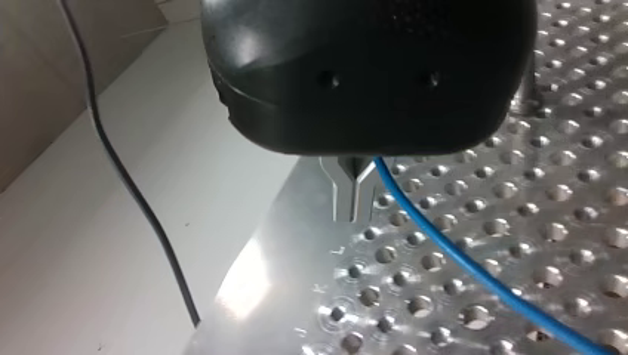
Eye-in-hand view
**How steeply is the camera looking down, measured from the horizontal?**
39 degrees

